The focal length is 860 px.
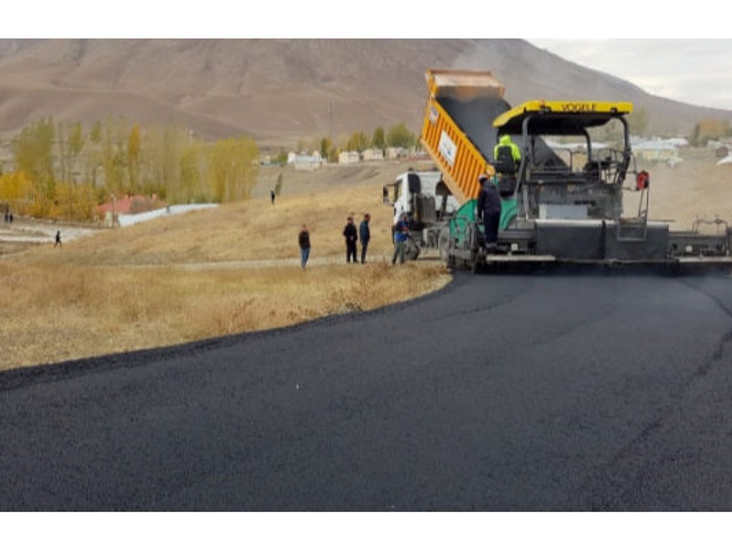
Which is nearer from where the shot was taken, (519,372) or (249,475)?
(249,475)

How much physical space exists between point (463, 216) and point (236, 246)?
27.6 metres

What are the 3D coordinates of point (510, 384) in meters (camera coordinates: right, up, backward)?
(1.21, -0.93, -7.22)

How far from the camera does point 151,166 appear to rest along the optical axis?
76.1 meters

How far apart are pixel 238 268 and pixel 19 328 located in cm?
1716

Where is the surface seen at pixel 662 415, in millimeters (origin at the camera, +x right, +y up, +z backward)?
(2229, -1058, -6444)

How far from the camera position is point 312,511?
4.83 meters

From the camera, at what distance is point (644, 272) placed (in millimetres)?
15293

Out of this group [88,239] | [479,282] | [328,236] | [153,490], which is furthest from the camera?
[88,239]

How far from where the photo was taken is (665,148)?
45.9 metres

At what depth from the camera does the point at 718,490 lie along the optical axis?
5.10 meters

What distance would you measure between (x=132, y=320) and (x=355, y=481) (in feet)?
30.4

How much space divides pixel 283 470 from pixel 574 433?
82.0 inches

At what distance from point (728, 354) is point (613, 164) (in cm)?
813

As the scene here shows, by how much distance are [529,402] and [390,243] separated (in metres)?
29.3

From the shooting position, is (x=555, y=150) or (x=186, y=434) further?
(x=555, y=150)

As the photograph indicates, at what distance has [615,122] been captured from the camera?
645 inches

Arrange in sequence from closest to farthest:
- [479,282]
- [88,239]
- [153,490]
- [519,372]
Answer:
[153,490]
[519,372]
[479,282]
[88,239]

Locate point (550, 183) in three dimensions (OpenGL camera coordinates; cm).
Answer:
(342, 170, -1593)

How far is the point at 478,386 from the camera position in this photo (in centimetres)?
718

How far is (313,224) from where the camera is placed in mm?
47762

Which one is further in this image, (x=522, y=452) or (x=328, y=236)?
(x=328, y=236)

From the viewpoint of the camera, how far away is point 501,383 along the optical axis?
23.8 feet
